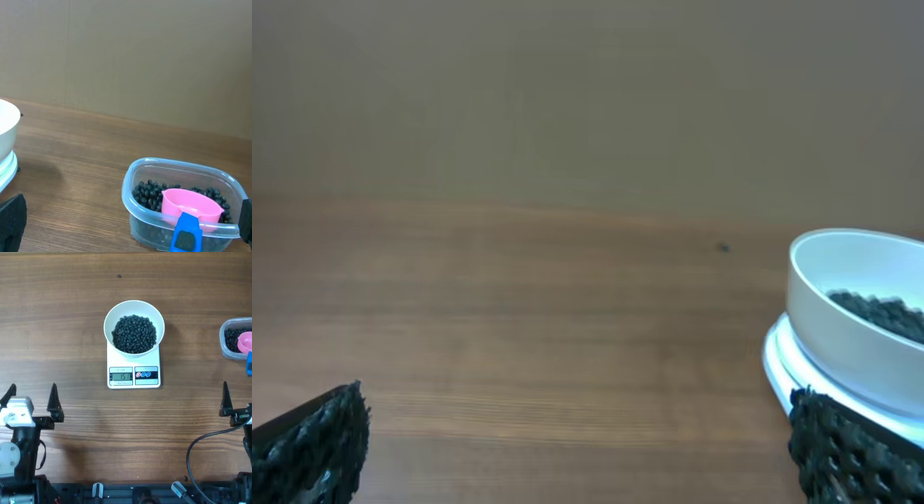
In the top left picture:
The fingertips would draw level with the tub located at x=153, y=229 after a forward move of 11.2 centimetres.
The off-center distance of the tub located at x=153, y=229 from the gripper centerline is 1.8 centimetres right.
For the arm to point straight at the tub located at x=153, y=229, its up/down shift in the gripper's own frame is 14.2 centimetres down.
